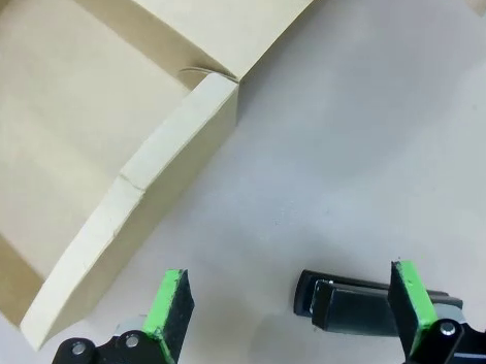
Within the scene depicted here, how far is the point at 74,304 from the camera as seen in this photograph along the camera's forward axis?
0.624 ft

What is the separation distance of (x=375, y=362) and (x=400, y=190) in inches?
5.29

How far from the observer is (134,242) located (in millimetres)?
231

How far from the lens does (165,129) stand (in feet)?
0.580

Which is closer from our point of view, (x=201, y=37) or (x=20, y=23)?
(x=201, y=37)

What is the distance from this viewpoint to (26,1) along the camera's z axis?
27.1 cm

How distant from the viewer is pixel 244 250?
25.6 cm

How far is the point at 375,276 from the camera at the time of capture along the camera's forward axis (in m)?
0.256

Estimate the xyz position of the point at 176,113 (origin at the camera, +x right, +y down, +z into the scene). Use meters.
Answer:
(-0.032, -0.033, 0.178)

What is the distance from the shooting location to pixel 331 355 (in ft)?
0.818

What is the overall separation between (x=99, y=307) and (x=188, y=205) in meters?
0.102

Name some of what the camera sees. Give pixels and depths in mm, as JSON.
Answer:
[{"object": "stapler", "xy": [375, 306], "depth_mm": 205}]

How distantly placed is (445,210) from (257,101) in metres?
0.169

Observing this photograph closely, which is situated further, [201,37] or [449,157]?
[449,157]

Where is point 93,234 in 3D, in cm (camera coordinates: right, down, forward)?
(-7.3, 2.6, 17.2)

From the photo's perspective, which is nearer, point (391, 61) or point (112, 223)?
point (112, 223)

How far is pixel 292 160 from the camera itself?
26.4cm

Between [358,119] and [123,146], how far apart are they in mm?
175
